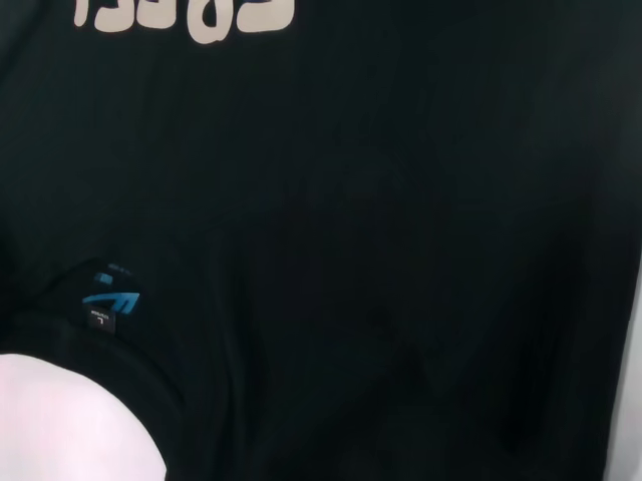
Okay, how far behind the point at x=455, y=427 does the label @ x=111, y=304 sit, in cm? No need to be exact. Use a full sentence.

Behind the point at x=455, y=427, at a greater camera distance, sits the label @ x=111, y=304, by 11 centimetres.

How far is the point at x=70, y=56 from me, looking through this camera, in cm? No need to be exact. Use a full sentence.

The range from the camera to the point at x=70, y=56 is 37 centimetres.

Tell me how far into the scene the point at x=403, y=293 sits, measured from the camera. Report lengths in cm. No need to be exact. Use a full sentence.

From where the picture was taken, the point at x=403, y=293 is about 23 centimetres away.

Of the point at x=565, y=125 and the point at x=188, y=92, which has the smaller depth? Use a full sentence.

Looking at the point at x=565, y=125 and the point at x=188, y=92, the camera sits closer to the point at x=565, y=125.

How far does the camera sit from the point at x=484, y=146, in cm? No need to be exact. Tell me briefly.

The depth of the point at x=484, y=146 is 22 centimetres.

